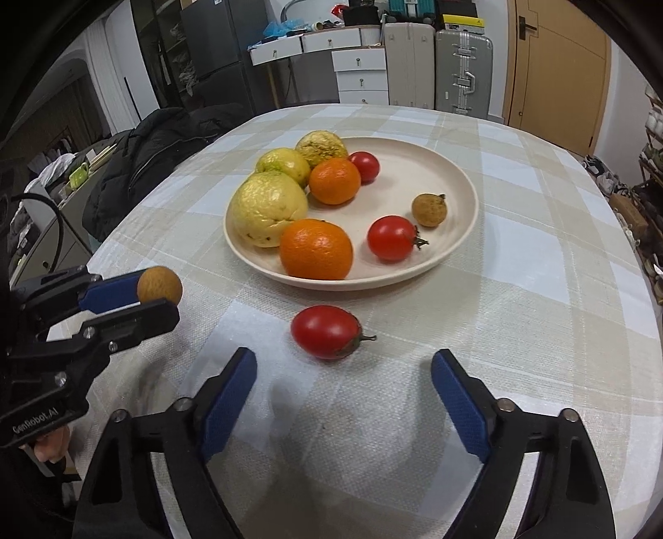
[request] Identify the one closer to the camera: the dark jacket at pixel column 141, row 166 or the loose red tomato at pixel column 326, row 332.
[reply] The loose red tomato
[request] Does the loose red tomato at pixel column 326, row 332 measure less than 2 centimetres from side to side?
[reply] No
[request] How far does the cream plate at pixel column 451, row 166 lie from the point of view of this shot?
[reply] ~19.1 centimetres
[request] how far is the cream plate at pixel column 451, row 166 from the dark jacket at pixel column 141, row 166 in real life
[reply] ~80.2 centimetres
